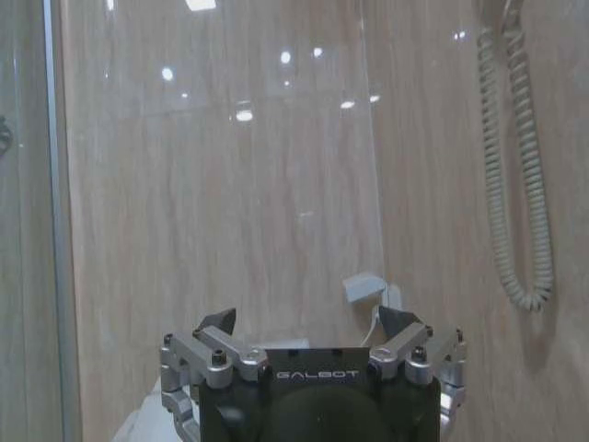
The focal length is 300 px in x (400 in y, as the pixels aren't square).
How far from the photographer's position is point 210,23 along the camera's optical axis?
814mm

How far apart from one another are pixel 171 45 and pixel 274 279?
55.8 centimetres

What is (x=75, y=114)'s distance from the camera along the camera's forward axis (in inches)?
31.57

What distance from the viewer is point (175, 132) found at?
80.2 centimetres

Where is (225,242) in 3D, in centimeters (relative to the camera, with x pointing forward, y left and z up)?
(79.0, 19.4, -3.7)

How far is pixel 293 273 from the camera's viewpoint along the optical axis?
2.588 ft

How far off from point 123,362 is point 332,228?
616 mm

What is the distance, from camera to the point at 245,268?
0.788m

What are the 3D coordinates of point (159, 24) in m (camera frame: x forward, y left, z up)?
(0.816, 0.386, 0.414)

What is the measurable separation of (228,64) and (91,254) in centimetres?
53.2

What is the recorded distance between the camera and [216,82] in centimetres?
80.5

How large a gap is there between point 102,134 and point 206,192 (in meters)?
0.312

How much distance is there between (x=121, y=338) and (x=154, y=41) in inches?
23.99

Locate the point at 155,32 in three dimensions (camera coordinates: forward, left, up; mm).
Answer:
(814, 395, 396)

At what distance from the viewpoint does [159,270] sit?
78.5 centimetres

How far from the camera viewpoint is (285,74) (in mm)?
806

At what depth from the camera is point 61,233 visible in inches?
30.58

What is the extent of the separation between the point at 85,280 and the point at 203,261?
0.323 metres
